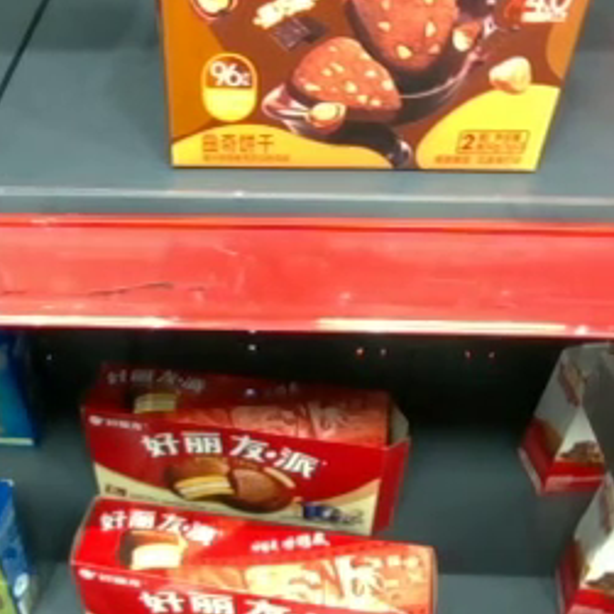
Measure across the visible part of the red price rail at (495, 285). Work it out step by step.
True size ≈ 4.2 cm
Opposite edges: (495, 335), (497, 223)
Size in the image = √((497 − 495)² + (335 − 223)²) = 112 px
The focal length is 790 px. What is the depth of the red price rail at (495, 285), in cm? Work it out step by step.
Depth = focal length × true size / size in the image = 790 × 4.2 / 112 = 29.6 cm
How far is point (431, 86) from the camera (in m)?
0.263
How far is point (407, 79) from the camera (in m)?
0.261
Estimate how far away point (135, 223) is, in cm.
27.9
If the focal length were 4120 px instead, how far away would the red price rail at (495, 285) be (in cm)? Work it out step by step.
Depth = focal length × true size / size in the image = 4120 × 4.2 / 112 = 154.5 cm
